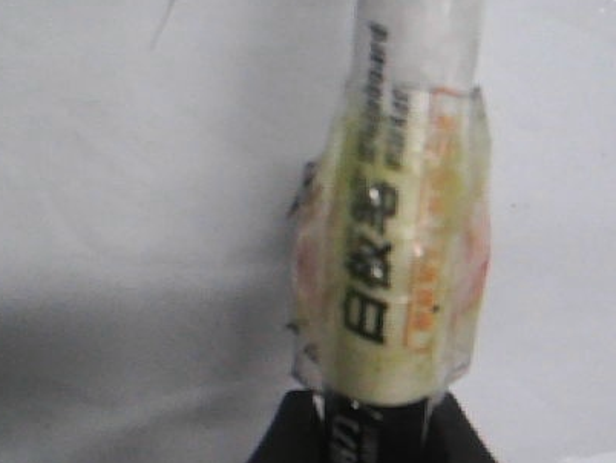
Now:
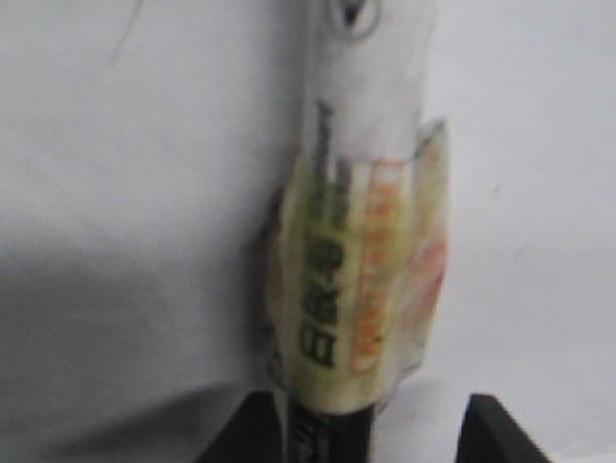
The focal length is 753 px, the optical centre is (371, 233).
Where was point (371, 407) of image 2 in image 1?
moved
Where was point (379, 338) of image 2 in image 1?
moved
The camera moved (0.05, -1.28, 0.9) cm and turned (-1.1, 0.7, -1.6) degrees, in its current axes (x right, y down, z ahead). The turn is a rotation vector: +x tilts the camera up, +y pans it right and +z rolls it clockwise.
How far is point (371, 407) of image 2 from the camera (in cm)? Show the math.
Same point in image 1: it moved, so can't triangulate
Estimated depth ≈ 12.0 cm
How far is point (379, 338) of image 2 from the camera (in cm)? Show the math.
Same point in image 1: it moved, so can't triangulate
Estimated depth ≈ 11.2 cm
